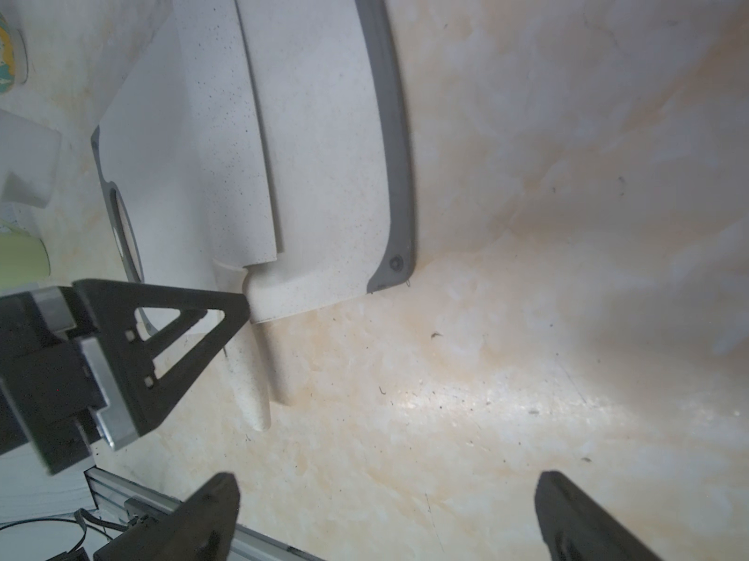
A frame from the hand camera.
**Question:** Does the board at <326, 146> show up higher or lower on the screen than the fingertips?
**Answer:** In the 2D image, the board at <326, 146> appears higher than the fingertips.

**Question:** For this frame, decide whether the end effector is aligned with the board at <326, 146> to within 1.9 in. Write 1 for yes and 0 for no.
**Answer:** 0

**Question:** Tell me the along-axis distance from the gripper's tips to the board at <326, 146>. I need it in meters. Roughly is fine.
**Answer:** The board at <326, 146>: 0.13 m.

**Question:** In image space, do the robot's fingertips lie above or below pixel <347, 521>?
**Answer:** The robot's fingertips appear above pixel <347, 521> in the picture.

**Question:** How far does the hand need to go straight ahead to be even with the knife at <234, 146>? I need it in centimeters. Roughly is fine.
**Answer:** Around 16 cm to go.

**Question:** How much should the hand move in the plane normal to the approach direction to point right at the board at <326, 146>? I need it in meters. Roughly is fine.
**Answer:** Go 0.04 m left and 0.08 m up.

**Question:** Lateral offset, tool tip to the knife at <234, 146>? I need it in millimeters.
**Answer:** About 104 mm left, I think.

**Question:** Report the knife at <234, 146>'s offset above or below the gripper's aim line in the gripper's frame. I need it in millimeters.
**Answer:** You'd move 74 mm up.

